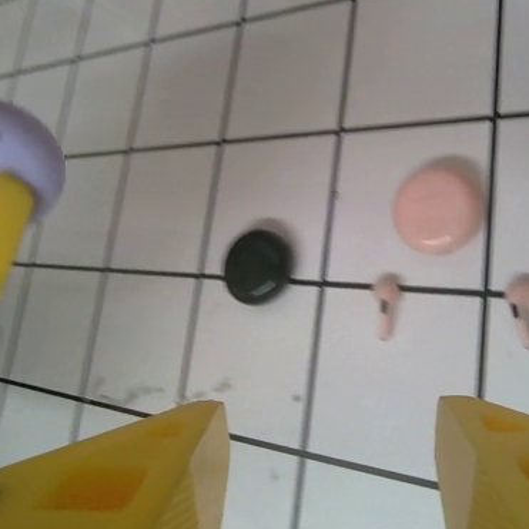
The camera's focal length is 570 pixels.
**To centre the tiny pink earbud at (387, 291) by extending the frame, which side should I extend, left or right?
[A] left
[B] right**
[B]

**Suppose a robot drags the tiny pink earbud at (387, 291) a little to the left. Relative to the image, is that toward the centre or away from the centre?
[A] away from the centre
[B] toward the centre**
[B]

